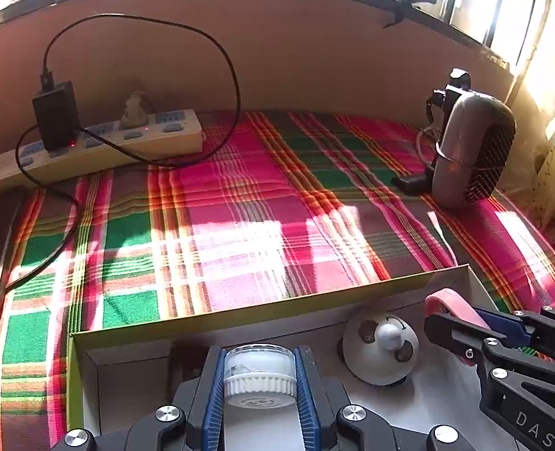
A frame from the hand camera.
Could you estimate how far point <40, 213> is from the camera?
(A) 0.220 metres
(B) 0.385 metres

A

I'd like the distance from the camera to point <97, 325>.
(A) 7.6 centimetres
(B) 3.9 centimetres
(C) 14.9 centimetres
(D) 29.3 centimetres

C

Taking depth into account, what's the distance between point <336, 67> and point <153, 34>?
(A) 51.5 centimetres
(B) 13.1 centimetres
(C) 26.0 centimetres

C

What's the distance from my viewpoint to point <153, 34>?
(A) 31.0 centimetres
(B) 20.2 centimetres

A

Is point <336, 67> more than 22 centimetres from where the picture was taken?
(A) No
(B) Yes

B

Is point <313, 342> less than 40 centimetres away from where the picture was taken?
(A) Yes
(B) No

A

